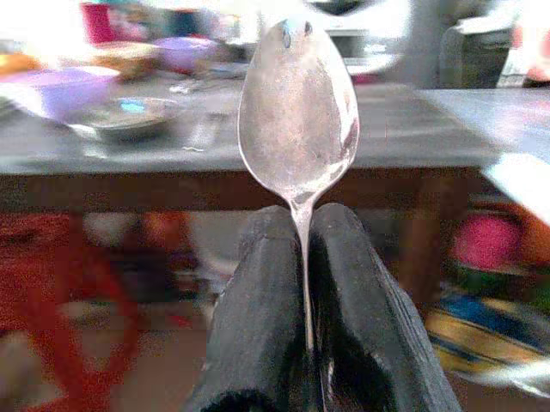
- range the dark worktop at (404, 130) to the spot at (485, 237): 22.4 inches.
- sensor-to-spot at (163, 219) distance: 39.4 inches.
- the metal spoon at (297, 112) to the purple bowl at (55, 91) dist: 18.6 inches.
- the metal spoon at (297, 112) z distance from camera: 4.5 inches.
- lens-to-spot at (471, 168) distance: 15.9 inches.
